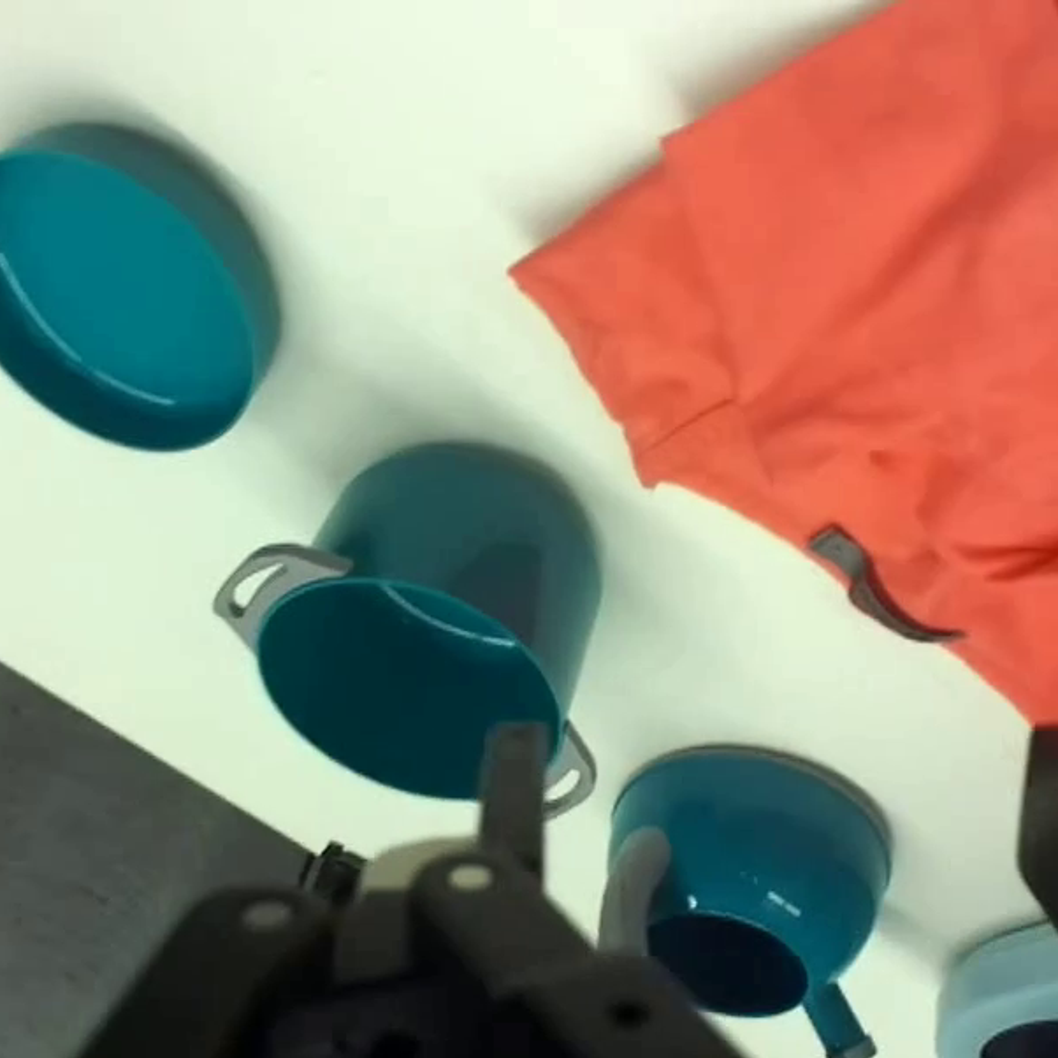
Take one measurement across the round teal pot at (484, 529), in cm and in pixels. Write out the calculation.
Physical span ≈ 13.1 cm
Opposite edges: (221, 620), (590, 630)
Apparent span = √((590 − 221)² + (630 − 620)²) = 369 px
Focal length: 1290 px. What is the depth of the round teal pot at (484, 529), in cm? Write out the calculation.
Distance = focal length × physical span ÷ apparent span = 1290 × 13.1 ÷ 369 = 45.8 cm
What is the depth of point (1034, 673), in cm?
47.7
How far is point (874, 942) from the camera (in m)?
0.633
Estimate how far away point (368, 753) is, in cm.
49.3
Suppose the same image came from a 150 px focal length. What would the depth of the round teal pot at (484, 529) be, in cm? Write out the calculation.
Distance = focal length × physical span ÷ apparent span = 150 × 13.1 ÷ 369 = 5.3 cm
